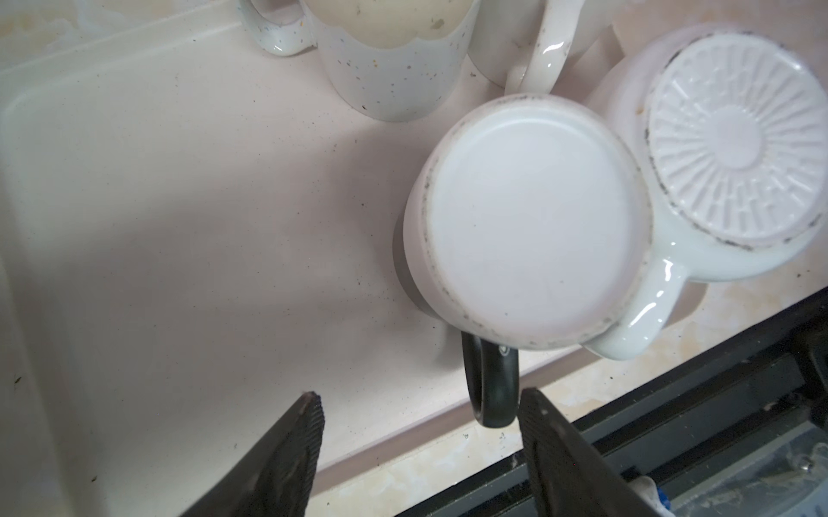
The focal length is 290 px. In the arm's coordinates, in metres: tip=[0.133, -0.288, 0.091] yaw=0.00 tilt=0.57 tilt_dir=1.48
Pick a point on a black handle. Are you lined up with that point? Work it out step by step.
Black handle: at (490, 384)
Spot straight below the gripper: (408, 351)
Gap right in the image ≈ 0.030 m
Gap up in the image ≈ 0.002 m
Image right, in the arm's axes = (cos(yaw), sin(yaw)) = (cos(0.00), sin(0.00)) = (1.000, 0.000)
Image up, in the arm's axes = (-sin(yaw), cos(yaw)) = (0.000, 1.000)
Move = gap right × image right + gap up × image up = 0.030 × (1.000, 0.000) + 0.002 × (0.000, 1.000) = (0.030, 0.002) m
Target = tip + move = (0.133, -0.288) + (0.030, 0.002) = (0.163, -0.286) m
Length of the move = √(0.030² + 0.002²) = 0.030 m
Lined up (within 0.02 m)? 0.030 ≥ 0.02, so no
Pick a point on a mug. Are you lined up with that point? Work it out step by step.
Mug: at (532, 224)
Spot straight below the gripper: (408, 351)
Gap right in the image ≈ 0.031 m
Gap up in the image ≈ 0.055 m
Image right, in the arm's axes = (cos(yaw), sin(yaw)) = (cos(0.00), sin(0.00)) = (1.000, 0.000)
Image up, in the arm's axes = (-sin(yaw), cos(yaw)) = (0.000, 1.000)
Move = gap right × image right + gap up × image up = 0.031 × (1.000, 0.000) + 0.055 × (0.000, 1.000) = (0.031, 0.055) m
Target = tip + move = (0.133, -0.288) + (0.031, 0.055) = (0.164, -0.233) m
Length of the move = √(0.031² + 0.055²) = 0.063 m
Lined up (within 0.02 m)? 0.063 ≥ 0.02, so no
